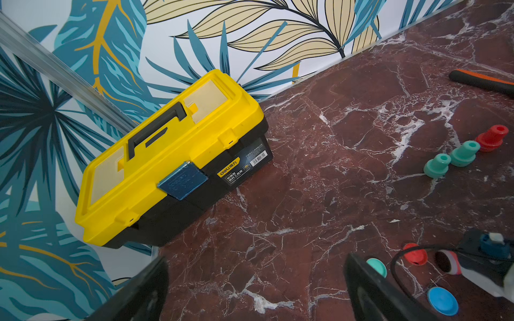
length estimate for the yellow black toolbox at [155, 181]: 13.8 inches
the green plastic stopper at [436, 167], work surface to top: 1.5 inches
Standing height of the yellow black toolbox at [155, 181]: 7.1 inches
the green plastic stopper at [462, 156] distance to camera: 11.0 inches
